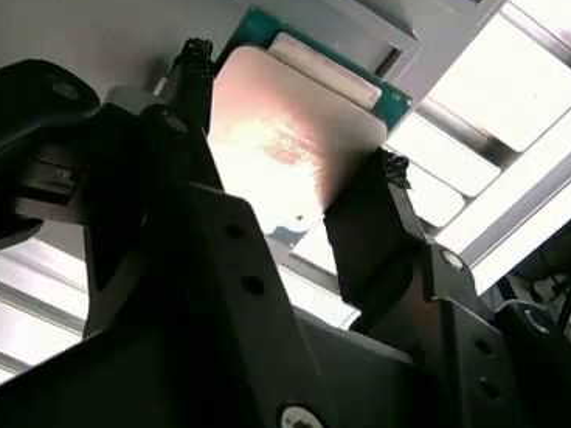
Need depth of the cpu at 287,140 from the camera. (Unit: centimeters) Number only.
14.4
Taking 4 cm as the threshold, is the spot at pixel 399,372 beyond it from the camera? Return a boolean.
True
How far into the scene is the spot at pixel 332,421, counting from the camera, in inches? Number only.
2.7
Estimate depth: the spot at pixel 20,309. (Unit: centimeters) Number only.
25.3
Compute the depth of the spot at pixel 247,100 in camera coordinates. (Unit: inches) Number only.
5.4
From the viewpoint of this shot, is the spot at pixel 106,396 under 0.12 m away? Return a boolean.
True
